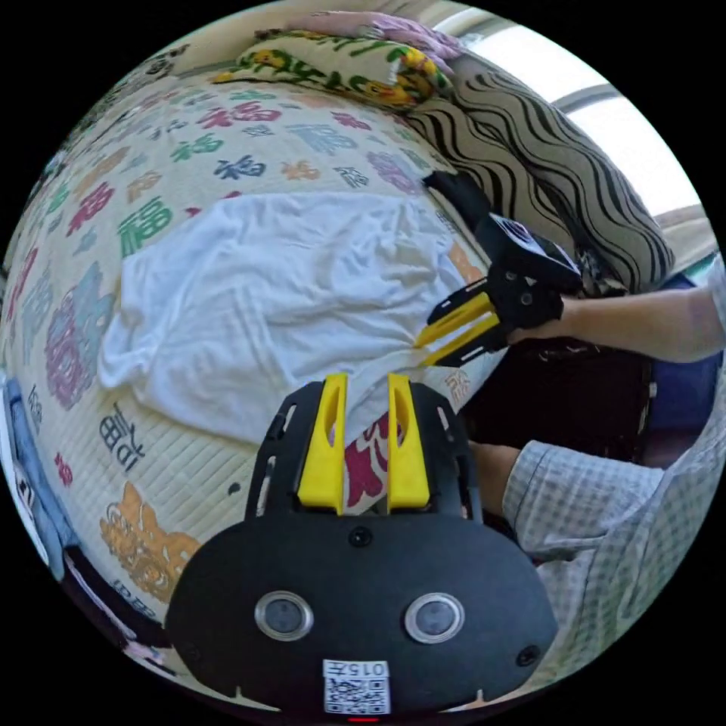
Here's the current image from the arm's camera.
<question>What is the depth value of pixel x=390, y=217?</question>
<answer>roughly 0.291 metres</answer>
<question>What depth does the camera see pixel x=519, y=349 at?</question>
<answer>roughly 0.529 metres</answer>
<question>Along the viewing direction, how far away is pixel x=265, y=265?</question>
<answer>roughly 0.202 metres</answer>
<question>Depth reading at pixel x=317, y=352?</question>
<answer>roughly 0.216 metres</answer>
